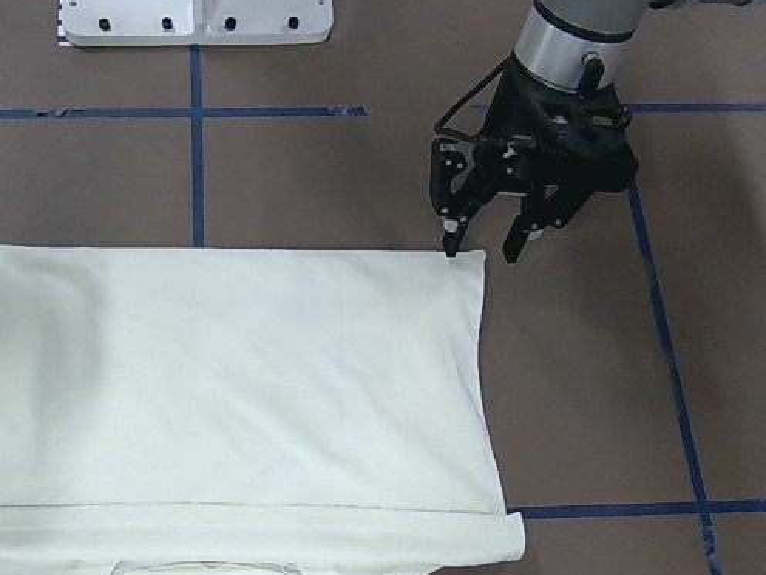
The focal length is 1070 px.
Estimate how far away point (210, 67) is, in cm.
101.6
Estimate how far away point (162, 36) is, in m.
1.022
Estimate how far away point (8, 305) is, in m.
0.864
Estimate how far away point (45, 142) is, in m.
0.968
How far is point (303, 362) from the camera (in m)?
0.876
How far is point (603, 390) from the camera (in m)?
0.890
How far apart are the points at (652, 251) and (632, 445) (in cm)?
19.3
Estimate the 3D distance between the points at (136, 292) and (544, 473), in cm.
36.6
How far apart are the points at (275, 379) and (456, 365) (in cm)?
14.8
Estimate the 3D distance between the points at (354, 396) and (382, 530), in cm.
11.0
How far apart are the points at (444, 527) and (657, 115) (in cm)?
47.9
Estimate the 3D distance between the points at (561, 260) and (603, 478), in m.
0.211
